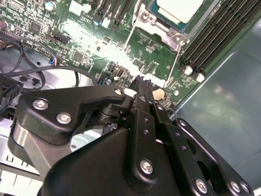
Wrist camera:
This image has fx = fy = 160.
Of the two, the grey case wall at pixel <219, 118> and point <147, 146>, the farther is the grey case wall at pixel <219, 118>.
Of the two, the cpu cover at pixel <163, 28> and point <63, 78>, the farther is point <63, 78>.
Of the two, point <186, 187> and point <93, 48>, the farther is point <93, 48>.
